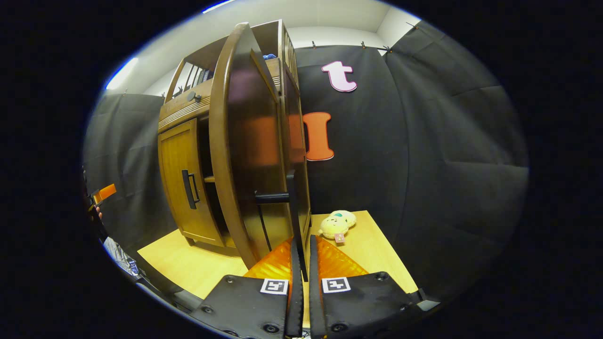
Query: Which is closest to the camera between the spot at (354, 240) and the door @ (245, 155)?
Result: The door @ (245, 155)
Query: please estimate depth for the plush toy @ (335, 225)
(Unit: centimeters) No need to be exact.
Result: 61 centimeters
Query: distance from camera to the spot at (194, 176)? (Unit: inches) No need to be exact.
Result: 16 inches
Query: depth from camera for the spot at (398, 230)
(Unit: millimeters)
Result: 858 millimeters
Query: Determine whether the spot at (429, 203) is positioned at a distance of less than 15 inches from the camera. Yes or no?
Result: No
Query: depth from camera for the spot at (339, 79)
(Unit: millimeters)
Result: 743 millimeters
